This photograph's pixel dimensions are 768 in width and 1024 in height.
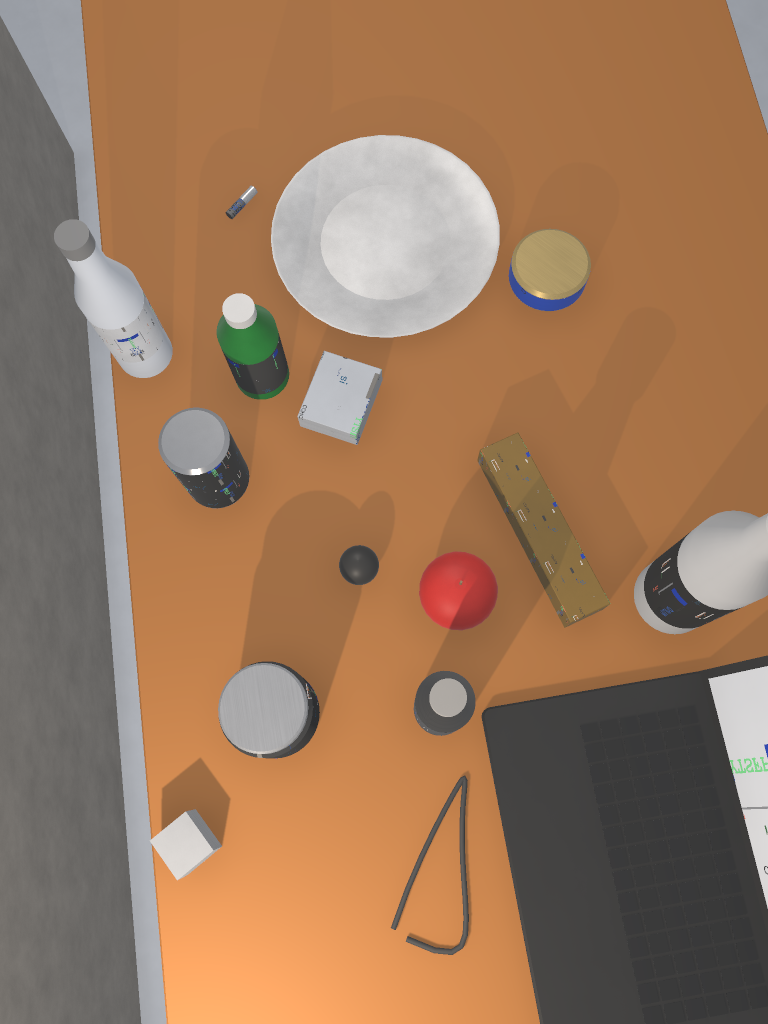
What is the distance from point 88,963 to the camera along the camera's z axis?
4.592 feet

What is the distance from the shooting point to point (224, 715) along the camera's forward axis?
798 mm

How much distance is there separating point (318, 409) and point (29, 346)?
847 mm

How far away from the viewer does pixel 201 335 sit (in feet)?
3.29

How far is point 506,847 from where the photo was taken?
2.801ft

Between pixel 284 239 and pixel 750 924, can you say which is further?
pixel 284 239

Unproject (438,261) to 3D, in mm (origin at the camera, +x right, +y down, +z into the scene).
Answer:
(60, -278, 1015)

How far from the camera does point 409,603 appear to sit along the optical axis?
0.92 m

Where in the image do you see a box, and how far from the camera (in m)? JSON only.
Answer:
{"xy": [542, 530], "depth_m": 0.899}

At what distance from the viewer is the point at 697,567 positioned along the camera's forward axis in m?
0.73

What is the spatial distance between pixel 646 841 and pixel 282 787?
1.126 ft

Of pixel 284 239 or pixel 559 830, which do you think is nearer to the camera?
pixel 559 830

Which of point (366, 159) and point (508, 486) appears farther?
point (366, 159)

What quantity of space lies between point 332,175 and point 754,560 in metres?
0.64

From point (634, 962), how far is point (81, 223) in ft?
2.65

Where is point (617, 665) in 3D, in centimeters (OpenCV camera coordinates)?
(23.0, 15.1, 89.9)

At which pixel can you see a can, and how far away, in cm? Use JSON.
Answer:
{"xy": [204, 457], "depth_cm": 83.5}

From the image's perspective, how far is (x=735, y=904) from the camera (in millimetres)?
828

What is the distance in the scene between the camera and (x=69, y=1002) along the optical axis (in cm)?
130.5
